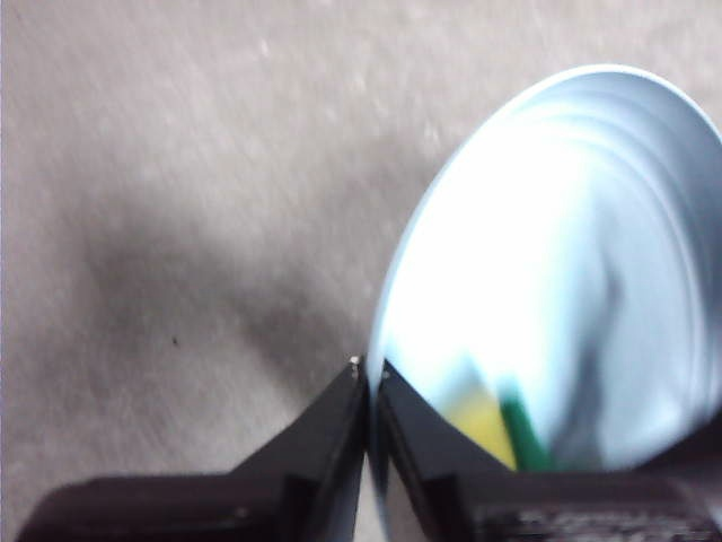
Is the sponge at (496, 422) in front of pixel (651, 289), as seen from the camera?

Yep.

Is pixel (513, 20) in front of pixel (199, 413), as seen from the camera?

Nope.

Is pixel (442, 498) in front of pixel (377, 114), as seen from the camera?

Yep.

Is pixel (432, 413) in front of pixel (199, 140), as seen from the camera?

Yep.

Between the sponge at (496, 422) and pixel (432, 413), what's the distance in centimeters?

8.1 centimeters.

